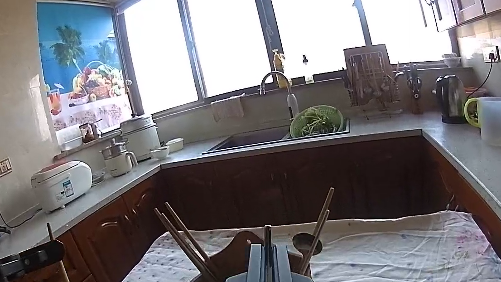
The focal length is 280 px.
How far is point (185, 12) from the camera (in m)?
1.935
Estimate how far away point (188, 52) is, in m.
2.054
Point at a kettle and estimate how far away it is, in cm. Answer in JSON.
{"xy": [451, 105], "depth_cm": 106.7}
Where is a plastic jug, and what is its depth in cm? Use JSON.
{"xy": [493, 121], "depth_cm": 70.8}
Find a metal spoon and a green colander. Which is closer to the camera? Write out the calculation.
Metal spoon: pixel (306, 243), depth ≈ 30.2 cm
Green colander: pixel (317, 123), depth ≈ 151.0 cm
Compare the depths: 30.2 < 151.0
Answer: metal spoon
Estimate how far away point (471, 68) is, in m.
1.352
